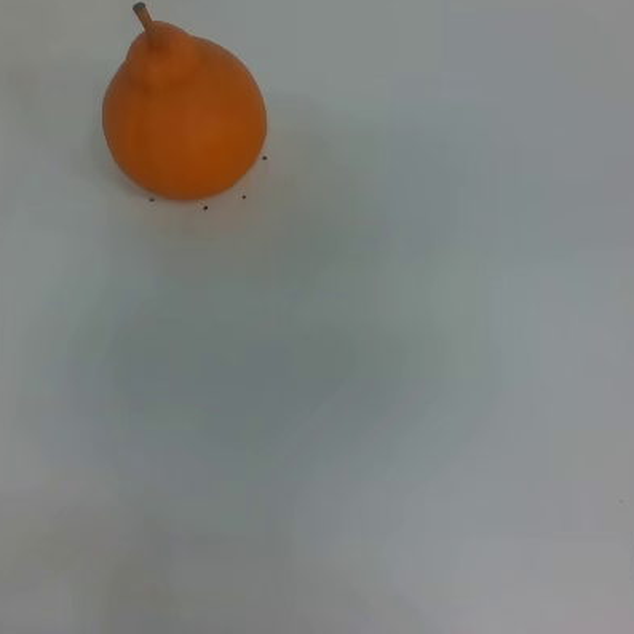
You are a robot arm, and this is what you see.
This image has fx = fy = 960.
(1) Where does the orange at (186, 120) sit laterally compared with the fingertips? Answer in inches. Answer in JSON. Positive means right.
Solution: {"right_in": -1.2}
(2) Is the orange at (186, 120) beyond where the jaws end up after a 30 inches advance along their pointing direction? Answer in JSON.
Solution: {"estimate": false}
